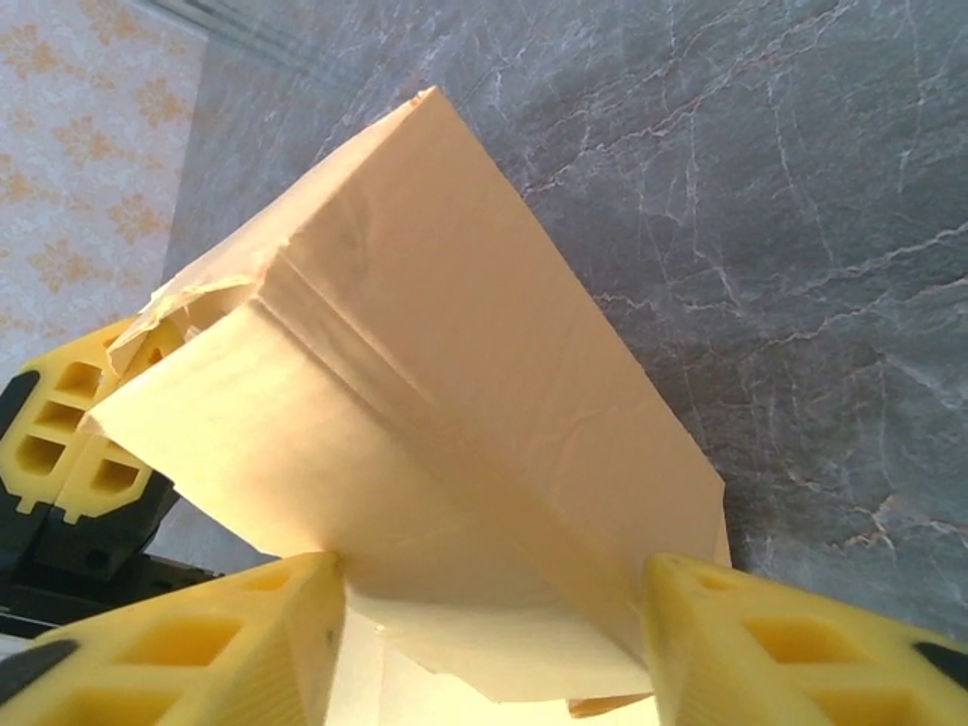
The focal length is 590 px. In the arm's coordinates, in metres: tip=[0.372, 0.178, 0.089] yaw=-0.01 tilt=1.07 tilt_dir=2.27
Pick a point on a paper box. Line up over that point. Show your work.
Paper box: at (398, 389)
Going straight down, the gripper lands at: (492, 580)
Offset right in the picture ≈ 0.016 m, after correcting for the viewing angle (in raw pixels, the point is left of the landing spot)
Offset up in the picture ≈ 0.024 m
Picture right, in the arm's axes = (cos(yaw), sin(yaw)) = (cos(-0.01), sin(-0.01)) = (1.000, -0.010)
Picture up, in the arm's axes = (-sin(yaw), cos(yaw)) = (0.010, 1.000)
Move = offset right × picture right + offset up × picture up = 0.016 × (1.000, -0.010) + 0.024 × (0.010, 1.000) = (0.016, 0.024) m
Target = tip + move = (0.372, 0.178) + (0.016, 0.024) = (0.388, 0.202) m
Distance to move = √(0.016² + 0.024²) = 0.029 m
Lined up before moving (within 0.02 m)? 0.029 ≥ 0.02, so no
